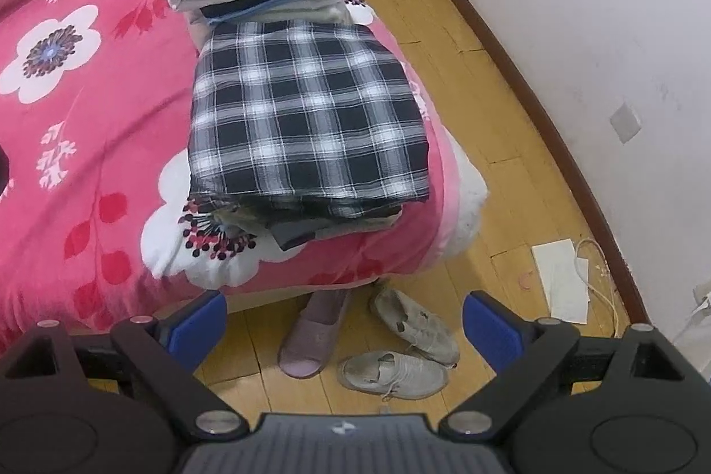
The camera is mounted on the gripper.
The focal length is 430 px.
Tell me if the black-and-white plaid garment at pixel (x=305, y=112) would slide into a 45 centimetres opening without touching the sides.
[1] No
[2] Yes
2
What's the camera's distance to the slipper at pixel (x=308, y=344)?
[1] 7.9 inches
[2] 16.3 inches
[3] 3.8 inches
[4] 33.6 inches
4
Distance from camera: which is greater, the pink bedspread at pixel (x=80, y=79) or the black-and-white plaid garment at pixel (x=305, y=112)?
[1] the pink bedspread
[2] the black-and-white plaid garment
1
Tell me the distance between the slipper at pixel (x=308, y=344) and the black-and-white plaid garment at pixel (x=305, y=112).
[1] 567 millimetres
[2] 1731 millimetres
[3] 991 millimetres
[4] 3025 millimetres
1
